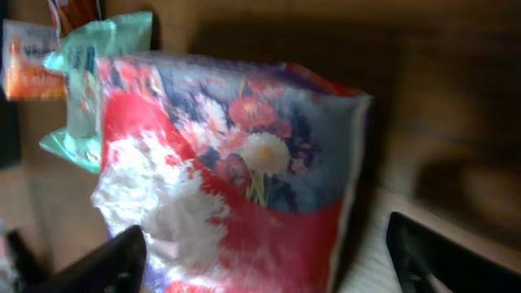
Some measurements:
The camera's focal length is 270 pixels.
<question>Q: lateral offset of the orange-and-white packet at pixel <31, 84> from the end effector's fingertips.</question>
<answer>8.7 in left</answer>
<question>Q: lateral offset of the green wipes pack at pixel <118, 36> from the end effector's fingertips.</question>
<answer>3.6 in left</answer>
<question>What's the approach distance from the fingertips to the green wipes pack at pixel <118, 36>?</question>
<answer>Approx. 4.4 in</answer>
<question>Quick check: fingertips to the orange-and-white packet at pixel <31, 84>, along the approach axis, how far?</question>
<answer>Approx. 7.2 in</answer>
